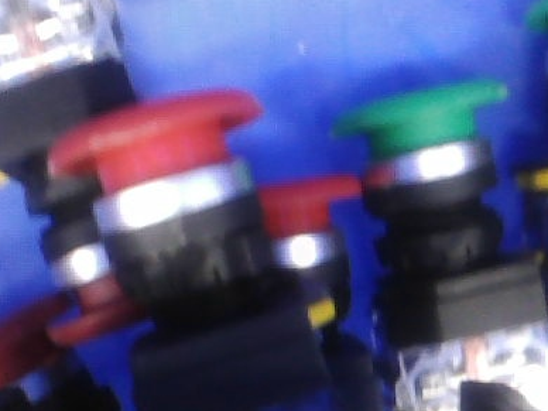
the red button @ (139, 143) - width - 12 mm
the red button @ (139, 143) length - 37 mm
